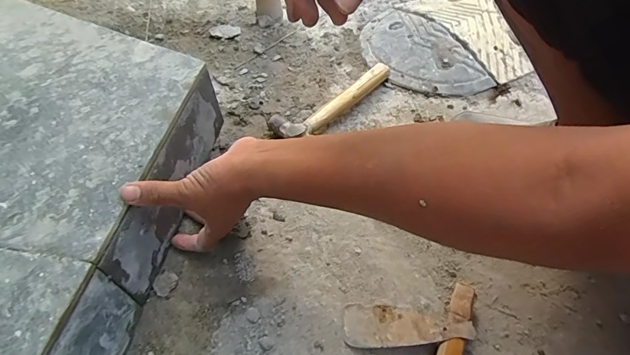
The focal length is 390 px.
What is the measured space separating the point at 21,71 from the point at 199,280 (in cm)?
33.4

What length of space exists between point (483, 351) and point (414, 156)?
0.28 m

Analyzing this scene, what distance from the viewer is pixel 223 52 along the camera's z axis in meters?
0.82

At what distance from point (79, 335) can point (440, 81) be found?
2.156 feet

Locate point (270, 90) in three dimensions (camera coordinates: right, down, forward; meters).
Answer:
(-0.085, -0.166, 0.736)

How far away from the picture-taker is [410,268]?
460mm

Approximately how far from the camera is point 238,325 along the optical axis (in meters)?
0.37

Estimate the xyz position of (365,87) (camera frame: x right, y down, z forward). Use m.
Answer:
(0.089, -0.160, 0.687)

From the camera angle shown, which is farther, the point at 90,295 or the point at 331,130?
the point at 331,130

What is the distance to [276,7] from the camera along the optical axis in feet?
2.86

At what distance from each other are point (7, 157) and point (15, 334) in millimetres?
188

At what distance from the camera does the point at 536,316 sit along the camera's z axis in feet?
1.48

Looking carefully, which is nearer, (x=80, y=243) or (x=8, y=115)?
(x=80, y=243)

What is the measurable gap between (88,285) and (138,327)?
0.09 meters

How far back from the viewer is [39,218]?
329 millimetres

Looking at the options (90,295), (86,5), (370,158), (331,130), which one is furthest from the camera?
(86,5)

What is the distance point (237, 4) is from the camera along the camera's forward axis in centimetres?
96.3

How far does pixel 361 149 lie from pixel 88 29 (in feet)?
1.44

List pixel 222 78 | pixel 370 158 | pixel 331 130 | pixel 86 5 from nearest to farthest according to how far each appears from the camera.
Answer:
pixel 370 158 < pixel 331 130 < pixel 222 78 < pixel 86 5

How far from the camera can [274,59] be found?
80.5 centimetres

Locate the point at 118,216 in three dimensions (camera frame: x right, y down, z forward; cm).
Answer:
(-16.8, 3.4, 33.1)

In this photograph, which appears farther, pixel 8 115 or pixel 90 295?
pixel 8 115

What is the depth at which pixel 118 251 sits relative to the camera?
332 mm
